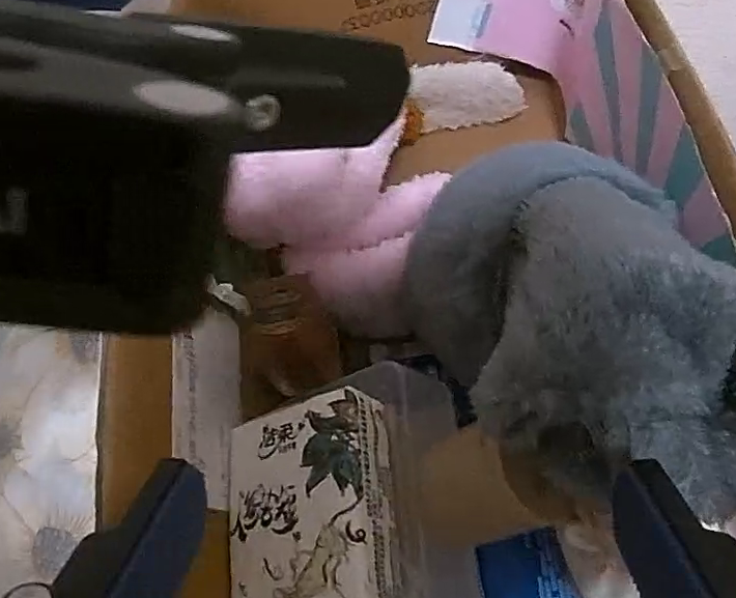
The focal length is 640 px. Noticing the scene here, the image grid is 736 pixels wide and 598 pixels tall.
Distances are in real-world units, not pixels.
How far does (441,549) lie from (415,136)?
0.589ft

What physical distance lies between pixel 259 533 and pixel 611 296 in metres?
0.11

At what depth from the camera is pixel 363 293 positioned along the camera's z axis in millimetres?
215

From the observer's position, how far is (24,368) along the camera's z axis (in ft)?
0.96

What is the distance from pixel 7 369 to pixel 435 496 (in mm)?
240

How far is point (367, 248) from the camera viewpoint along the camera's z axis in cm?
21.5

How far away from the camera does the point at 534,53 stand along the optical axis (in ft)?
0.87

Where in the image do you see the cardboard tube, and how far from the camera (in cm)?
(466, 487), 16.7 cm

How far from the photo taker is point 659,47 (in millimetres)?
182

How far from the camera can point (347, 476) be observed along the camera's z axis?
0.537ft

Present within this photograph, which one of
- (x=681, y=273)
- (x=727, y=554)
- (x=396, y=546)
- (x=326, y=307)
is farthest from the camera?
(x=326, y=307)

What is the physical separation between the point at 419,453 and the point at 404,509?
1.9 cm

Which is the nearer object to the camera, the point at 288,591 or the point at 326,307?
the point at 288,591

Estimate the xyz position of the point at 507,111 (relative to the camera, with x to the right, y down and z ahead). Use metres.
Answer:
(0.062, -0.085, 0.274)

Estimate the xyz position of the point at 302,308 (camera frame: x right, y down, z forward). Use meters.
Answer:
(-0.023, 0.003, 0.220)

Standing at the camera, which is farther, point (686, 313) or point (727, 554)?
point (686, 313)

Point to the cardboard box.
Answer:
(715, 176)

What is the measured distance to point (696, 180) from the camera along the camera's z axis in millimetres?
172

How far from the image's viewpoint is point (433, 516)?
173 millimetres
